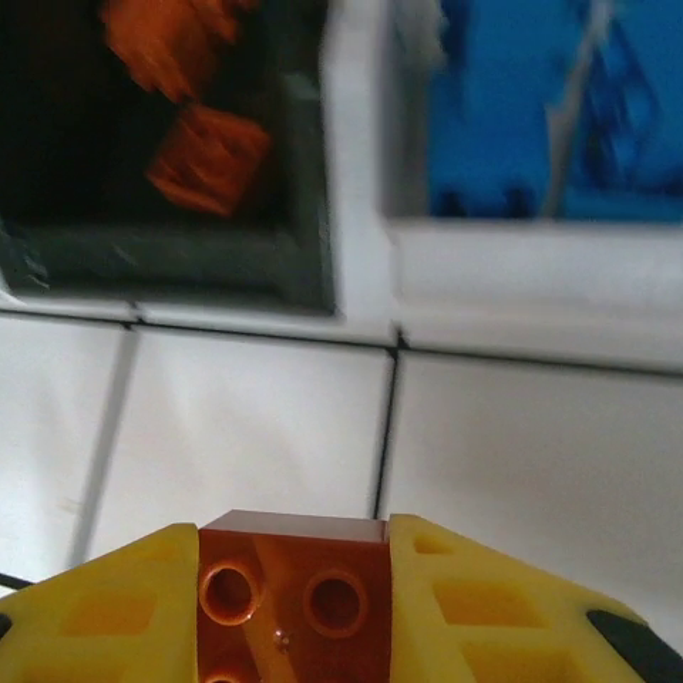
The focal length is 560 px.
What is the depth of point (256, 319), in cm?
20.1
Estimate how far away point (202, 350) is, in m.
0.203
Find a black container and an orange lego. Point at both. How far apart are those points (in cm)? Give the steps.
Black container: pixel (49, 128), depth ≈ 19.6 cm
Orange lego: pixel (211, 157), depth ≈ 19.4 cm
Difference across the image ≈ 5.9 cm
Depth difference = 19.6 − 19.4 = 0.2 cm
Total distance = √(difference across the image² + depth difference²) = √(5.9² + 0.2²) = 5.9 cm
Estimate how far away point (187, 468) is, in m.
0.193
